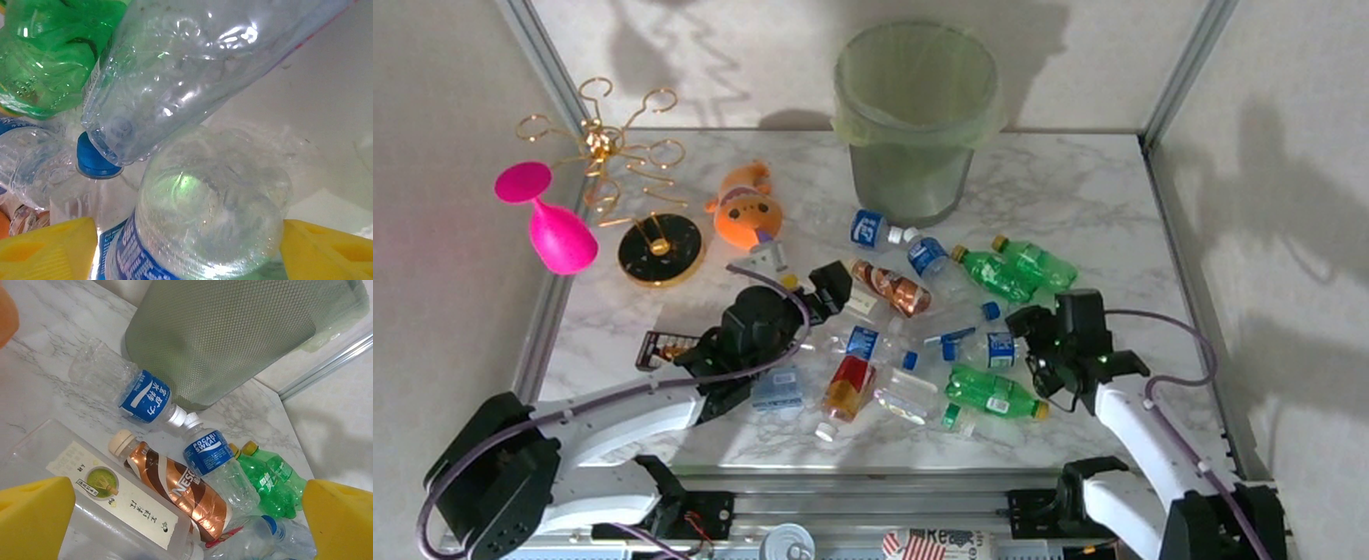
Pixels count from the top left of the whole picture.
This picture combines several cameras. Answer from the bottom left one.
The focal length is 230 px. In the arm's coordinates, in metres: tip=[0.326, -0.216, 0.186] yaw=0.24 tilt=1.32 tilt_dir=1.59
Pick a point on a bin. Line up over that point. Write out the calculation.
Bin: pixel (234, 333)
Going straight down, the gripper lands at: (61, 554)
Error right in the picture ≈ 0.069 m
Error up in the picture ≈ 0.217 m
Picture right, in the arm's axes = (cos(yaw), sin(yaw)) = (cos(0.24), sin(0.24)) = (0.971, 0.238)
Picture up, in the arm's axes = (-sin(yaw), cos(yaw)) = (-0.238, 0.971)
Move = error right · picture right + error up · picture up = 0.069 · (0.971, 0.238) + 0.217 · (-0.238, 0.971) = (0.015, 0.227) m
Goal = tip + move = (0.326, -0.216) + (0.015, 0.227) = (0.341, 0.011) m
Length of the move = √(0.015² + 0.227²) = 0.227 m
Lined up before moving (within 0.02 m)? 0.227 ≥ 0.02, so no
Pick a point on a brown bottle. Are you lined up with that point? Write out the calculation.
Brown bottle: pixel (180, 492)
Going straight down, the gripper lands at: (61, 554)
Error right in the picture ≈ 0.089 m
Error up in the picture ≈ 0.064 m
Picture right, in the arm's axes = (cos(yaw), sin(yaw)) = (cos(0.24), sin(0.24)) = (0.971, 0.238)
Picture up, in the arm's axes = (-sin(yaw), cos(yaw)) = (-0.238, 0.971)
Move = error right · picture right + error up · picture up = 0.089 · (0.971, 0.238) + 0.064 · (-0.238, 0.971) = (0.071, 0.083) m
Goal = tip + move = (0.326, -0.216) + (0.071, 0.083) = (0.397, -0.133) m
Length of the move = √(0.071² + 0.083²) = 0.109 m
Lined up (within 0.02 m)? 0.109 ≥ 0.02, so no
